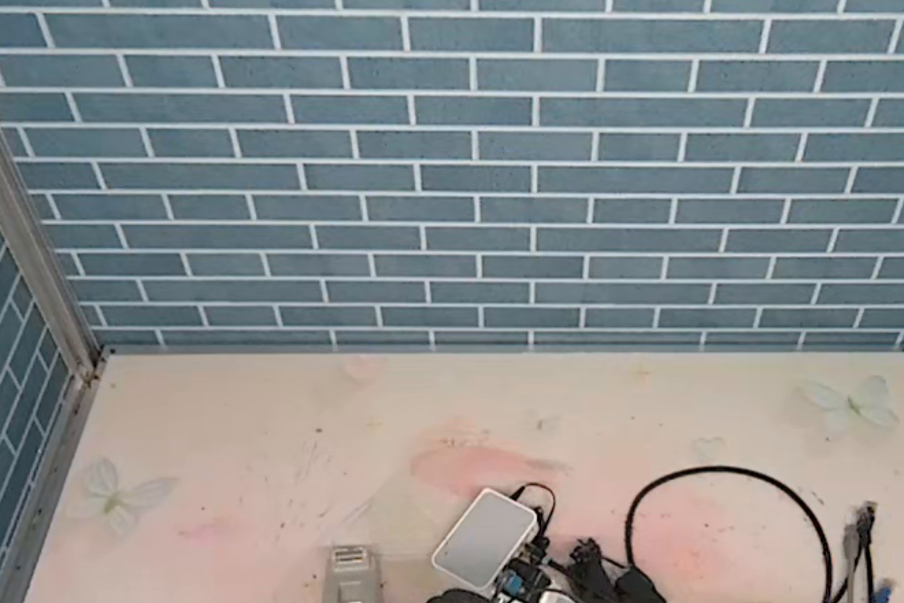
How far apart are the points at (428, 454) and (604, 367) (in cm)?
24.6
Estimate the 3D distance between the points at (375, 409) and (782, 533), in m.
0.488
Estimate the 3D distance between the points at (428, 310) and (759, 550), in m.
0.492
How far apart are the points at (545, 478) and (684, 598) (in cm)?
20.1
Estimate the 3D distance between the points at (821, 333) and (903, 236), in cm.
16.8
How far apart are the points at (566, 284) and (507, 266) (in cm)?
7.7
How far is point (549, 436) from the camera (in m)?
1.164
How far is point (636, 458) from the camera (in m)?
1.150
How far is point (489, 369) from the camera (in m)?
1.232
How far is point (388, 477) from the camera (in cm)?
112.1
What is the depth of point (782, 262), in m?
1.179
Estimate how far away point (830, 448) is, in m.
1.160
